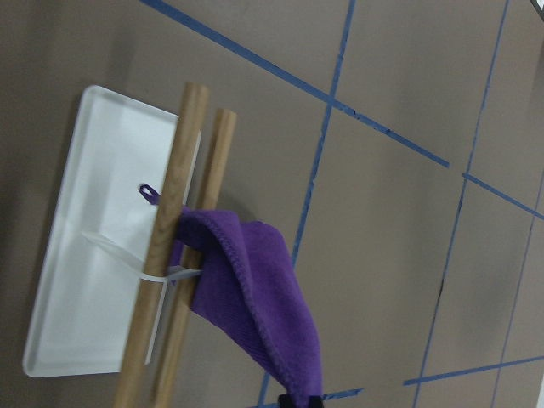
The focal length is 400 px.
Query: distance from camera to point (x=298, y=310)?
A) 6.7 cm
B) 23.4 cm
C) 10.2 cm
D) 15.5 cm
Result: B) 23.4 cm
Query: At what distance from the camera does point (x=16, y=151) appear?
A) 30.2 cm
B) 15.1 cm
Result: A) 30.2 cm
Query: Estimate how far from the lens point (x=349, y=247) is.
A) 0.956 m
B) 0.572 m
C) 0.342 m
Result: B) 0.572 m
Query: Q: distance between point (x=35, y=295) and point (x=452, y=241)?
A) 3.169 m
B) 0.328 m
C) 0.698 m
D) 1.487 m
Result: C) 0.698 m
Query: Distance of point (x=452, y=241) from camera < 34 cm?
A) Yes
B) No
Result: B) No
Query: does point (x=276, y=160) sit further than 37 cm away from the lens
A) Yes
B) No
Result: A) Yes
